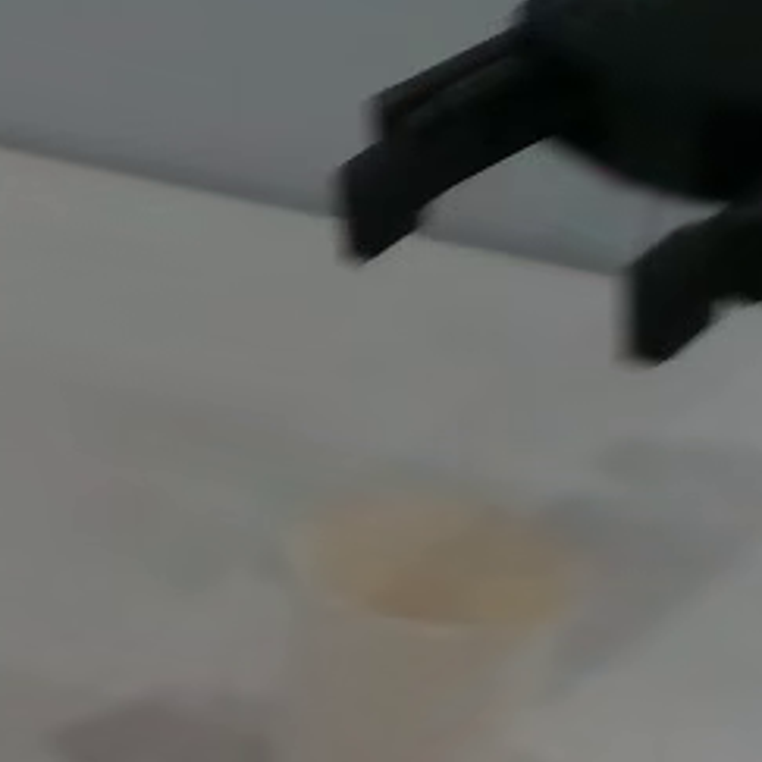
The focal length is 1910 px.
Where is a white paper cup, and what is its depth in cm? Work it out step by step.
Location: (434, 566)
Opposite edges: (285, 684), (520, 701)
Span in the image = √((520 - 285)² + (701 - 684)²) = 236 px
Actual span ≈ 5.5 cm
Depth = focal length × actual span / span in the image = 1910 × 5.5 / 236 = 44.5 cm
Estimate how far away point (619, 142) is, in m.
0.413
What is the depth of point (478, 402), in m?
0.748
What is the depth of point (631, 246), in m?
0.891
